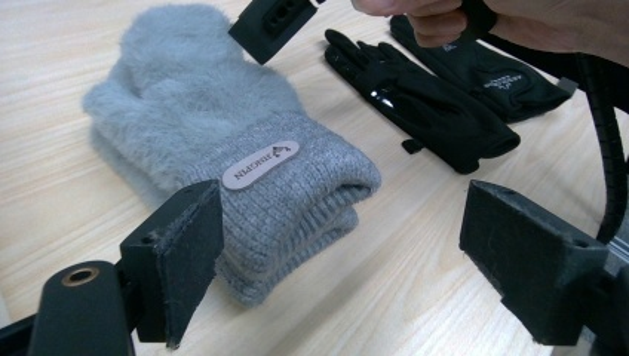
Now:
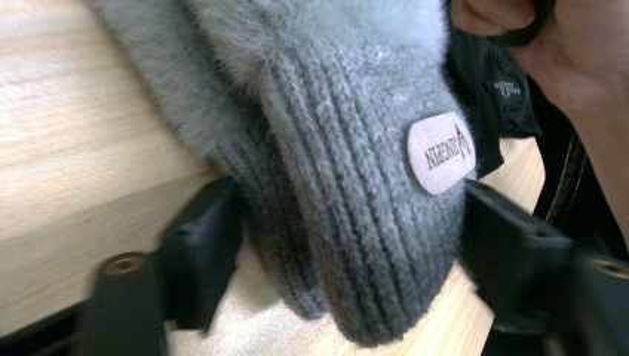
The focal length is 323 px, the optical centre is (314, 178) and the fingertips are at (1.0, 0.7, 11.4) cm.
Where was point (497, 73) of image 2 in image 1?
[485, 77]
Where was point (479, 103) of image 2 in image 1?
[467, 108]
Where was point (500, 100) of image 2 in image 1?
[500, 93]
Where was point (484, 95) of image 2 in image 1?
[473, 100]
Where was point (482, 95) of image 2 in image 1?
[471, 101]
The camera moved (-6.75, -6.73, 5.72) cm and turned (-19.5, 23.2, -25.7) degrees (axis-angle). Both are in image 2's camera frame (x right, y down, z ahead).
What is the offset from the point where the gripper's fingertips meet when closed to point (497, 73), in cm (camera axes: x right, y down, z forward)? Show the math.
Same point in image 1: (485, 77)
Lens distortion: small
With the camera's turn undone = (485, 77) rotated by (19.5, -23.2, 25.7) degrees = (404, 27)
Disparity in x = 404 - 497 = -93 px
Pixels from centre = 404 - 314 = 90 px
Depth = (focal length * move right - pixels from centre * move ahead) / disparity = (323 * (-6.75) - 90 * 5.72) / (-93) = (-2180.25 - 514.8) / (-93) = -2695.05 / (-93) = 29.0 cm
Right of the camera ~ 16.6 cm
Down from the camera ~ -9.5 cm
From the fingertips = (right, down, depth) - fingertips = (16.6, -9.5, 29.0) - (1.0, 0.7, 11.4) = (15.6, -10.2, 17.6) cm
If I closed now, would that point be between the fingertips? no
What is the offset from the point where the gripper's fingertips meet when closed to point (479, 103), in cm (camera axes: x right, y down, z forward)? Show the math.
Same point in image 1: (467, 108)
Lens distortion: small
With the camera's turn undone = (467, 108) rotated by (19.5, -23.2, 25.7) degrees = (375, 46)
Disparity in x = 375 - 479 = -104 px
Pixels from centre = 375 - 314 = 61 px
Depth = (focal length * move right - pixels from centre * move ahead) / disparity = (323 * (-6.75) - 61 * 5.72) / (-104) = (-2180.25 - 348.92) / (-104) = -2529.17 / (-104) = 24.3 cm
Right of the camera = (x - centre x) * depth / focal length = (479 - 314) * 24.3 / 323 = 12.4 cm
Down from the camera = (y - centre y) * depth / focal length = (103 - 178) * 24.3 / 323 = -5.6 cm
From the fingertips = (right, down, depth) - fingertips = (12.4, -5.6, 24.3) - (1.0, 0.7, 11.4) = (11.4, -6.3, 12.9) cm
If I closed now, would that point be between the fingertips? no
